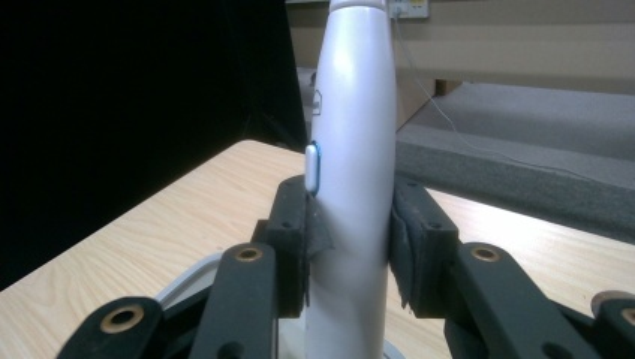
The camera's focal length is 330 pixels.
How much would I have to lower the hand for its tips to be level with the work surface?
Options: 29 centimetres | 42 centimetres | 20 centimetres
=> 20 centimetres
